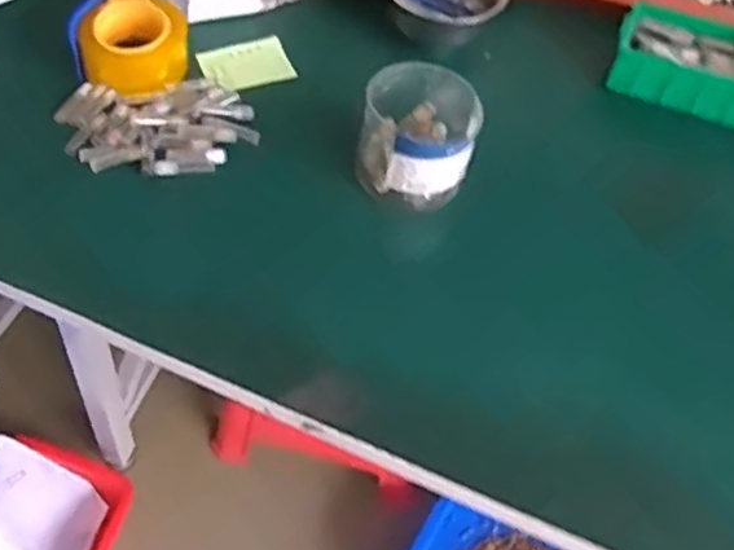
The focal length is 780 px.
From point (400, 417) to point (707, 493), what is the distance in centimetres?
37.2

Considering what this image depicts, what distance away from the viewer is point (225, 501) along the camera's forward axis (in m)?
1.224

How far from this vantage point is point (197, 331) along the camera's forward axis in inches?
42.81

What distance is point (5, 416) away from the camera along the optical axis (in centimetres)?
122.8

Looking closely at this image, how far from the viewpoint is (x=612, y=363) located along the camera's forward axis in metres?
1.144

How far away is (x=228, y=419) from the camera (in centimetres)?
124.2

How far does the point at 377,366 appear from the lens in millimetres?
1176

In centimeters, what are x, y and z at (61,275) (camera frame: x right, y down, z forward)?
(-39.9, 0.1, 96.0)

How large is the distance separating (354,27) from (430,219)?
349 mm

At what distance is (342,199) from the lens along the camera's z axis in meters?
1.087

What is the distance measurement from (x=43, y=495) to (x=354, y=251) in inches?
23.04

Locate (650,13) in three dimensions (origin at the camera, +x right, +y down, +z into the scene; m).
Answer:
(0.280, -0.271, 0.839)

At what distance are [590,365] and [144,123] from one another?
0.710 metres

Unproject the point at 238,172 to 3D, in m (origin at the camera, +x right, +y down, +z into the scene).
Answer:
(-0.170, -0.134, 0.986)

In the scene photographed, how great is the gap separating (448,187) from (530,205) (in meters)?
0.463

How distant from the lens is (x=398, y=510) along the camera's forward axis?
120.8 centimetres

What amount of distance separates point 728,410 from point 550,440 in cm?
21.1

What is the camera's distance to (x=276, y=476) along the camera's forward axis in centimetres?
123.9
